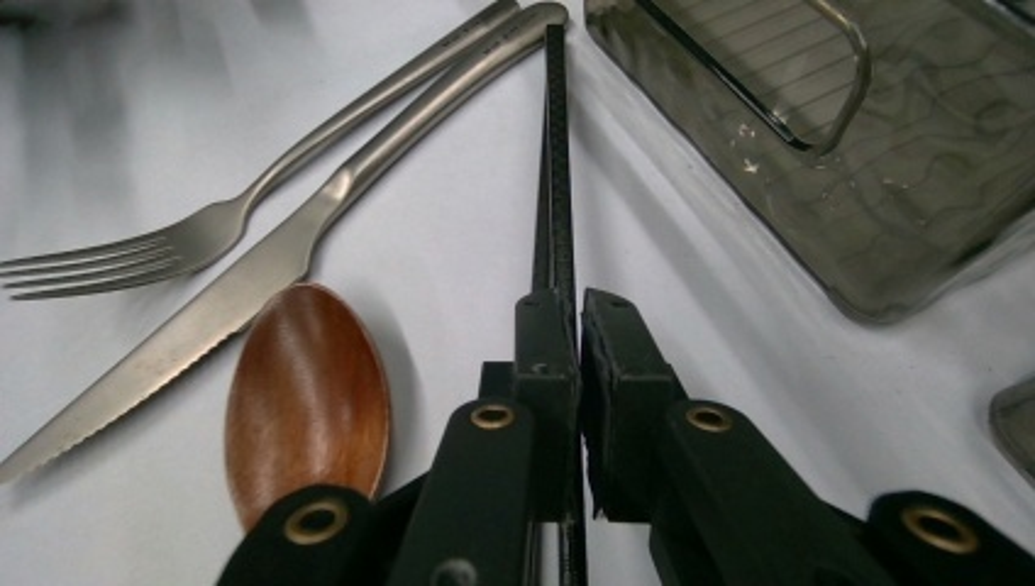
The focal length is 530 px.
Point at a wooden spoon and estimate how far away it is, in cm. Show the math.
Location: (311, 404)
Edge pixels: (228, 406), (389, 406)
Apparent size = 389 - 228 = 161 px
Actual size ≈ 4.0 cm
Depth = focal length × actual size / apparent size = 530 × 4.0 / 161 = 13.2 cm
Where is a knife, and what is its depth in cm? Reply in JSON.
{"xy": [218, 313], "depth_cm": 15.2}
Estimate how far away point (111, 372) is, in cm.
14.6
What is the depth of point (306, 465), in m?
0.12
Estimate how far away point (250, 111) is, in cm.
20.4
